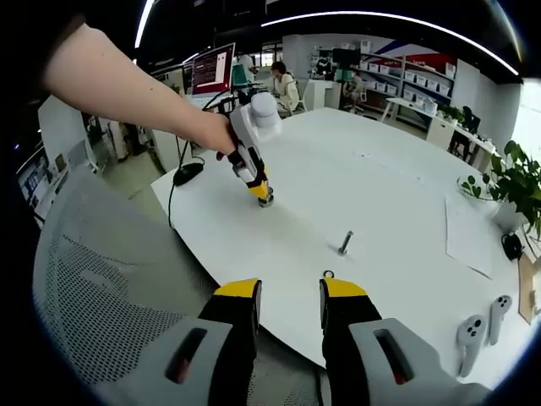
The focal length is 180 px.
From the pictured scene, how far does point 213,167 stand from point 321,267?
445mm

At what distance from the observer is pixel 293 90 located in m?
2.168

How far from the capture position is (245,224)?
14.33 inches

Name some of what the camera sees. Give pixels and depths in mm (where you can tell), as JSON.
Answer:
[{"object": "washer", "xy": [327, 274]}, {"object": "slim bolt", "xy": [346, 244], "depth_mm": 284}, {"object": "cylinder", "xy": [266, 200]}]

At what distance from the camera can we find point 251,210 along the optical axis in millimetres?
396

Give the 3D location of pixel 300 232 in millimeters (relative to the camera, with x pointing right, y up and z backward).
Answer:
(35, -59, -346)

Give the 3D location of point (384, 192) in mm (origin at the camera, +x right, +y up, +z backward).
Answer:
(276, 26, -430)

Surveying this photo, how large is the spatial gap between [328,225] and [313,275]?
11.7cm

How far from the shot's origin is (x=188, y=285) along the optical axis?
265mm

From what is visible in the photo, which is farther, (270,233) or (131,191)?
(131,191)

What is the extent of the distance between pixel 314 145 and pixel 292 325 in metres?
0.587

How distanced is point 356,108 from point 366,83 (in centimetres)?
138.4

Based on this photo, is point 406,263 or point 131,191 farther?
point 131,191

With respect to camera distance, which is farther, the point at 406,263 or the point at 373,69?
the point at 373,69

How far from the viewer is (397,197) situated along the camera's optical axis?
41.3 centimetres

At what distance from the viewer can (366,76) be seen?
410.2 cm

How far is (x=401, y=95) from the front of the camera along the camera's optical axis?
11.923 feet

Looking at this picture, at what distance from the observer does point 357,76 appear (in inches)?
138.69
